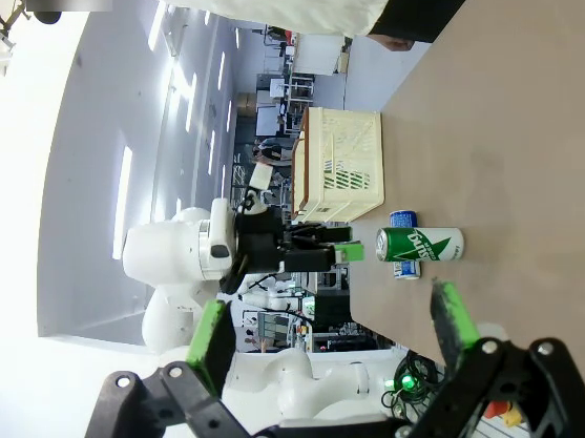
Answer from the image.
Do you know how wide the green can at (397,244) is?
5.1 cm.
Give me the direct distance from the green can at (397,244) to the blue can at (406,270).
20.9 cm.
